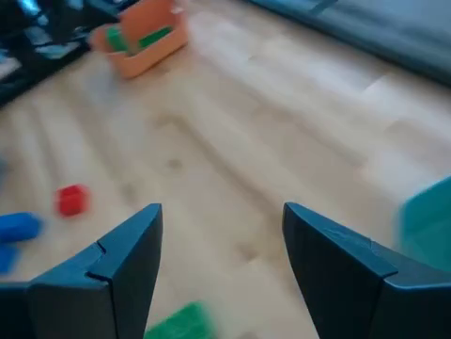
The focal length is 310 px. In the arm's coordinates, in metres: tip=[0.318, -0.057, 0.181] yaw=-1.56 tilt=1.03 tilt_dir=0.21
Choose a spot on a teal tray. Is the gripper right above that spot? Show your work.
Teal tray: at (445, 212)
Going straight down, the gripper lands at: (286, 318)
Gap right in the picture ≈ 0.145 m
Gap up in the picture ≈ 0.072 m
Picture right, in the arm's axes = (cos(yaw), sin(yaw)) = (cos(-1.56), sin(-1.56)) = (0.011, -1.000)
Picture up, in the arm's axes = (-sin(yaw), cos(yaw)) = (1.000, 0.011)
Move = gap right × picture right + gap up × picture up = 0.145 × (0.011, -1.000) + 0.072 × (1.000, 0.011) = (0.074, -0.144) m
Target = tip + move = (0.318, -0.057) + (0.074, -0.144) = (0.392, -0.201) m
Distance to move = √(0.074² + (-0.144)²) = 0.162 m
Lined up (within 0.02 m)? 0.162 ≥ 0.02, so no
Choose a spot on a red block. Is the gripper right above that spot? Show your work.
Red block: at (72, 194)
Going straight down, the gripper lands at: (286, 318)
Gap right in the picture ≈ -0.231 m
Gap up in the picture ≈ 0.147 m
Picture right, in the arm's axes = (cos(yaw), sin(yaw)) = (cos(-1.56), sin(-1.56)) = (0.011, -1.000)
Picture up, in the arm's axes = (-sin(yaw), cos(yaw)) = (1.000, 0.011)
Move = gap right × picture right + gap up × picture up = -0.231 × (0.011, -1.000) + 0.147 × (1.000, 0.011) = (0.144, 0.233) m
Target = tip + move = (0.318, -0.057) + (0.144, 0.233) = (0.462, 0.176) m
Distance to move = √(0.144² + 0.233²) = 0.274 m
Lined up (within 0.02 m)? 0.274 ≥ 0.02, so no
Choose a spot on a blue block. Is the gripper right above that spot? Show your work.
Blue block: at (18, 226)
Going straight down, the gripper lands at: (286, 318)
Gap right in the picture ≈ -0.285 m
Gap up in the picture ≈ 0.105 m
Picture right, in the arm's axes = (cos(yaw), sin(yaw)) = (cos(-1.56), sin(-1.56)) = (0.011, -1.000)
Picture up, in the arm's axes = (-sin(yaw), cos(yaw)) = (1.000, 0.011)
Move = gap right × picture right + gap up × picture up = -0.285 × (0.011, -1.000) + 0.105 × (1.000, 0.011) = (0.102, 0.286) m
Target = tip + move = (0.318, -0.057) + (0.102, 0.286) = (0.420, 0.229) m
Distance to move = √(0.102² + 0.286²) = 0.304 m
Lined up (within 0.02 m)? 0.304 ≥ 0.02, so no
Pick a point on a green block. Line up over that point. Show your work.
Green block: at (187, 325)
Going straight down, the gripper lands at: (286, 318)
Gap right in the picture ≈ -0.078 m
Gap up in the picture ≈ -0.005 m
Picture right, in the arm's axes = (cos(yaw), sin(yaw)) = (cos(-1.56), sin(-1.56)) = (0.011, -1.000)
Picture up, in the arm's axes = (-sin(yaw), cos(yaw)) = (1.000, 0.011)
Move = gap right × picture right + gap up × picture up = -0.078 × (0.011, -1.000) + (-0.005) × (1.000, 0.011) = (-0.006, 0.078) m
Target = tip + move = (0.318, -0.057) + (-0.006, 0.078) = (0.312, 0.021) m
Distance to move = √((-0.006)² + 0.078²) = 0.078 m
Lined up to begin with (within 0.02 m)? 0.078 ≥ 0.02, so no
